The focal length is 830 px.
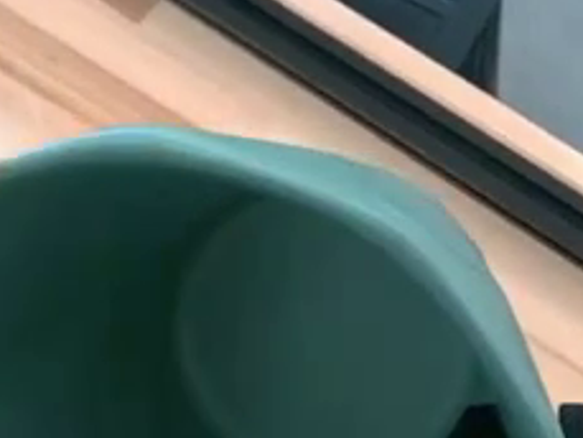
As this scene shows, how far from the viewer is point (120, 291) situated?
0.498ft

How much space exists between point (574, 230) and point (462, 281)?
0.798 feet

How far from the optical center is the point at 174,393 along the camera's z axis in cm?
16.5

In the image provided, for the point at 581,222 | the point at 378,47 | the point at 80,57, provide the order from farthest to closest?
1. the point at 80,57
2. the point at 378,47
3. the point at 581,222

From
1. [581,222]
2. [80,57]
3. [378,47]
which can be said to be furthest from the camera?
[80,57]

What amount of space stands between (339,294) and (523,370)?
0.244 ft

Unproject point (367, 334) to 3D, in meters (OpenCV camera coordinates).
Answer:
(0.015, 0.022, 0.154)

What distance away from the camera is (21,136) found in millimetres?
381

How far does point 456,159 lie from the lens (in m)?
0.331

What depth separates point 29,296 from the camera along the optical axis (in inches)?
5.17

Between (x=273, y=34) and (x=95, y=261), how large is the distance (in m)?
0.241

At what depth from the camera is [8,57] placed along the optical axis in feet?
1.296

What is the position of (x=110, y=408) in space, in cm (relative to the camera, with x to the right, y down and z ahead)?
(-3.1, 3.4, 15.2)

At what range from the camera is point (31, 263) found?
0.126 meters

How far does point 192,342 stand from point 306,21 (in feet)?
0.716

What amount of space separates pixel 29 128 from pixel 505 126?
0.202 meters

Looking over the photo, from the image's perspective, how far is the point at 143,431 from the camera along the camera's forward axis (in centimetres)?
15.6

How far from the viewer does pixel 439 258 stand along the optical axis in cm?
8.6

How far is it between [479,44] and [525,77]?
1.765 feet

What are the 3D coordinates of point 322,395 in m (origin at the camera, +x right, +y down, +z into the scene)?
(0.006, 0.034, 0.160)

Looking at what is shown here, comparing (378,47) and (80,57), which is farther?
(80,57)
